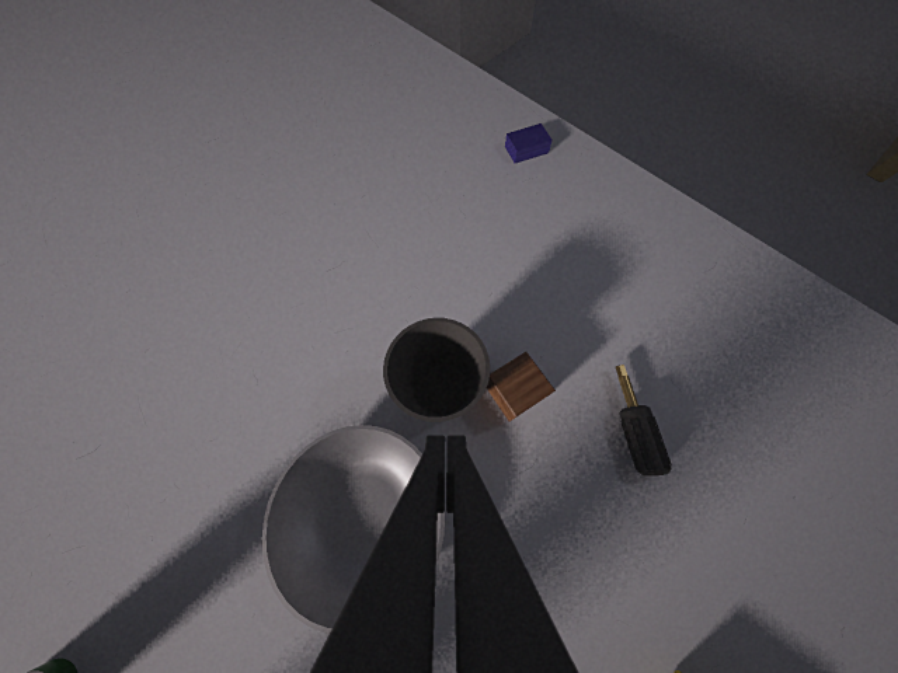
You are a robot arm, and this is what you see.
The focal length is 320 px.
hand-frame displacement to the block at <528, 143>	right by 98 mm, then up by 198 mm, then forward by 320 mm
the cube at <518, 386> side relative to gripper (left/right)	right
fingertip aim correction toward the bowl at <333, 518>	left by 94 mm, then down by 138 mm
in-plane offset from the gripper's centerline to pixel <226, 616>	left by 170 mm, then down by 197 mm
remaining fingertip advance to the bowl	106 mm
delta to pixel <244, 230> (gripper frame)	left by 238 mm, then up by 97 mm, then forward by 289 mm
